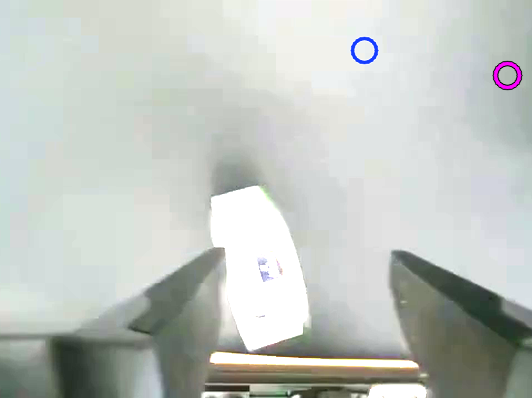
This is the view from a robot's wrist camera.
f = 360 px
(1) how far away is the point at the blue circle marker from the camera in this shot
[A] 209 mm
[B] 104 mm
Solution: A
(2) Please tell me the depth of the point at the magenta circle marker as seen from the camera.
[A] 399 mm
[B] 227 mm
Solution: B
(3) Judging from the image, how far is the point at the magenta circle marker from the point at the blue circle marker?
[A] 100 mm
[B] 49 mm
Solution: A
